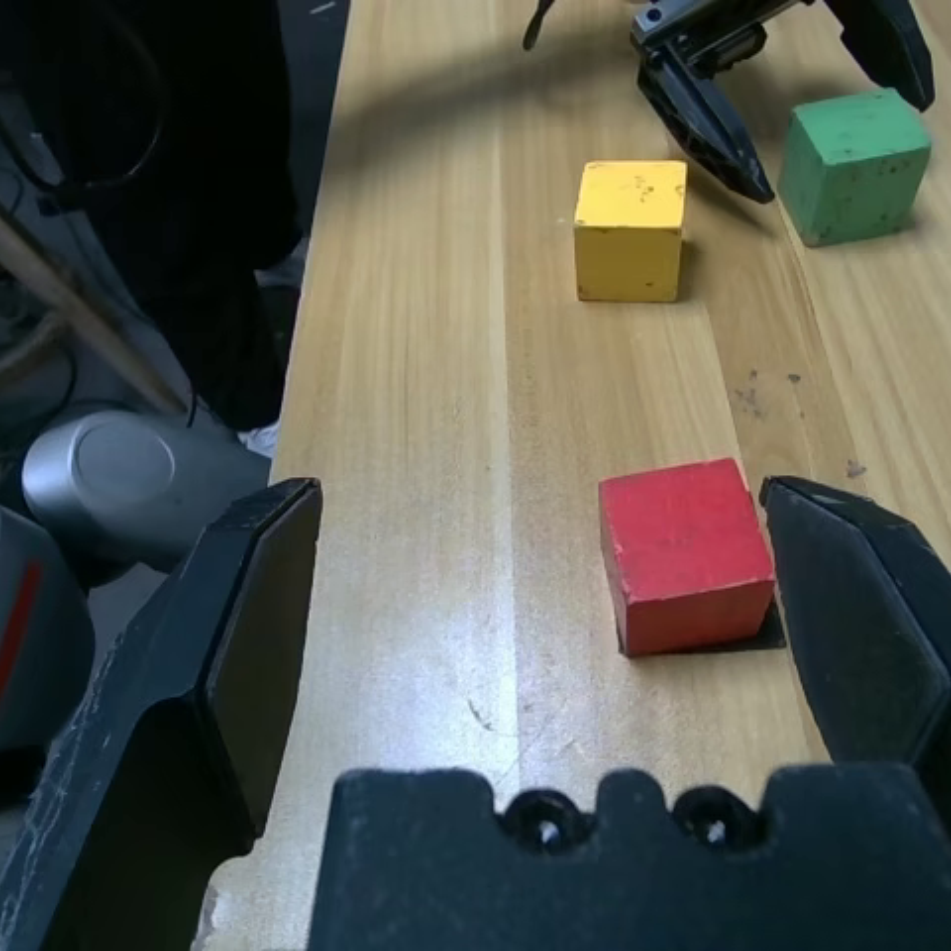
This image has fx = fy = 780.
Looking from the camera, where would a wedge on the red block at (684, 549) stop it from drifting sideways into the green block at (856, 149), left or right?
right
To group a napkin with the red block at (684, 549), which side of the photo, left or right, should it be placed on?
right
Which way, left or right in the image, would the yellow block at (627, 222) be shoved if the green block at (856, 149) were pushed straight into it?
left
